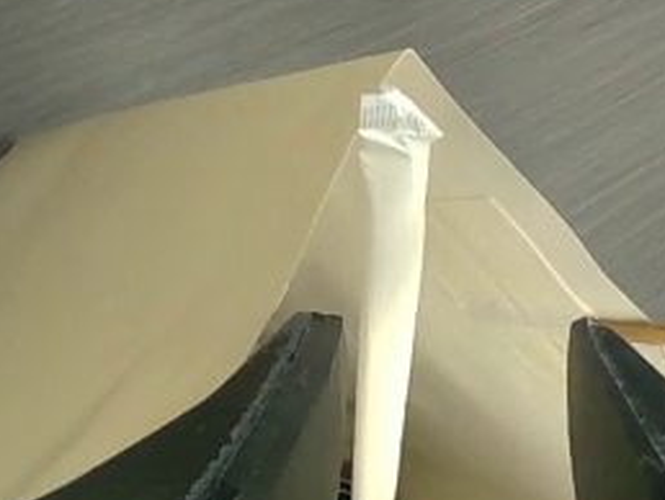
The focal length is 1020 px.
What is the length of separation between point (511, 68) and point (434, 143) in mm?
345

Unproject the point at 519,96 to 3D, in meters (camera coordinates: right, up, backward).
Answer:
(0.095, 0.078, -0.502)

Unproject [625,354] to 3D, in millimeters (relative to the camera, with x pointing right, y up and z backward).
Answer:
(36, -13, -123)

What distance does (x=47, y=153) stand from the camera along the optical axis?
32.6 centimetres

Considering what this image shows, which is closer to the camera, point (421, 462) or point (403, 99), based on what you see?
point (403, 99)

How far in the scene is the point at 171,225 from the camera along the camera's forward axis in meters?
0.202

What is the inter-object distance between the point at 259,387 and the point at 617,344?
0.046 m

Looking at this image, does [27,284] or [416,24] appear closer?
[27,284]

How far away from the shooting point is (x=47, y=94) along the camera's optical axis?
40.0 centimetres

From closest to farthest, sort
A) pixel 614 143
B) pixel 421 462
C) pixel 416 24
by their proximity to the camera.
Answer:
pixel 421 462 → pixel 416 24 → pixel 614 143

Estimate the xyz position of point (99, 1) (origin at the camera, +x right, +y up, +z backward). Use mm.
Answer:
(-90, 97, -407)

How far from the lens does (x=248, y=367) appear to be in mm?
123

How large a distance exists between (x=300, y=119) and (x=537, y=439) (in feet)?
0.513

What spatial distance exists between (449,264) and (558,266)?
3.1cm

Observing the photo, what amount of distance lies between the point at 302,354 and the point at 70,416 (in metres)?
0.065

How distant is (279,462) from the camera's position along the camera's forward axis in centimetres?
9.7

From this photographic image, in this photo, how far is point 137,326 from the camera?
18.2cm

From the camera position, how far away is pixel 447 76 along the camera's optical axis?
0.483 m

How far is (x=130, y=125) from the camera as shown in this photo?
0.274m

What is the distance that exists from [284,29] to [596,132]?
185mm

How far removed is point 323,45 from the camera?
1.481 feet

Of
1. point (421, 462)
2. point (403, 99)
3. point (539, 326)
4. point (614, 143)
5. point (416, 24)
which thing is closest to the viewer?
point (403, 99)
